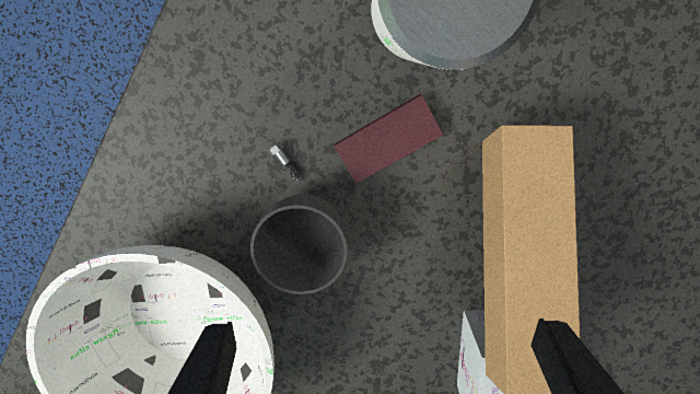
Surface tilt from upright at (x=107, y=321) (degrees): 36°
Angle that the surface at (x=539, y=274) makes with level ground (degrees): 24°
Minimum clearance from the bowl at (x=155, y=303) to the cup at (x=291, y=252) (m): 0.014 meters
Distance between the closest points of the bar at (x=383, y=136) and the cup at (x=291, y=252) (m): 0.023 meters
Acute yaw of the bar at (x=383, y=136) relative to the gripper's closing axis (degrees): 31°
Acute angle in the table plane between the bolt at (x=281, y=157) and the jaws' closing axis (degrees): 56°
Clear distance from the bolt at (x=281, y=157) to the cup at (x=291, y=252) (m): 0.010 meters
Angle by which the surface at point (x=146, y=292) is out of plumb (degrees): 90°
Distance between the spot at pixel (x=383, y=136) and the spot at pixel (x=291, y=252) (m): 0.110 meters
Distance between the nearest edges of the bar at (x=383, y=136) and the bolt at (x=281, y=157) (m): 0.031 meters
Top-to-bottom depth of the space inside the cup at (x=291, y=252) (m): 0.042 meters
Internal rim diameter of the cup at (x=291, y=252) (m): 0.059 meters
